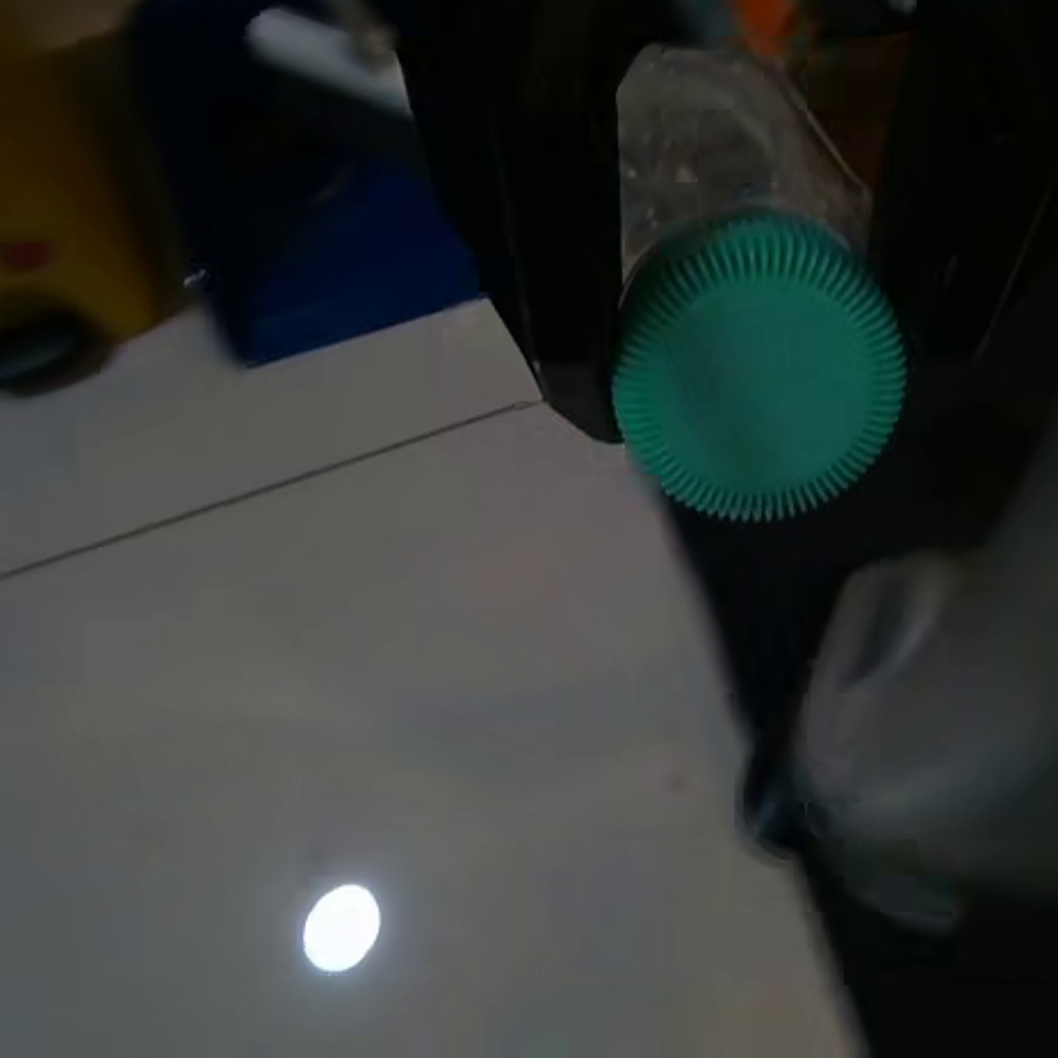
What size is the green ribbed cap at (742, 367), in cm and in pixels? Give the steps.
Physical size ≈ 2.9 cm
Edge pixels: (616, 367), (904, 367)
Size in pixels = 904 − 616 = 288 px
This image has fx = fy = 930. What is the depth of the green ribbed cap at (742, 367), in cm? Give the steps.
Distance = focal length × physical size / size in pixels = 930 × 2.9 / 288 = 9.4 cm
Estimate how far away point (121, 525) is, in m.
0.45
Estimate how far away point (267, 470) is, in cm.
45.9
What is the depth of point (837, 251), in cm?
8.9
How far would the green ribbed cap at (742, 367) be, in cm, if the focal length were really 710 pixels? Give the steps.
Distance = focal length × physical size / size in pixels = 710 × 2.9 / 288 = 7.1 cm
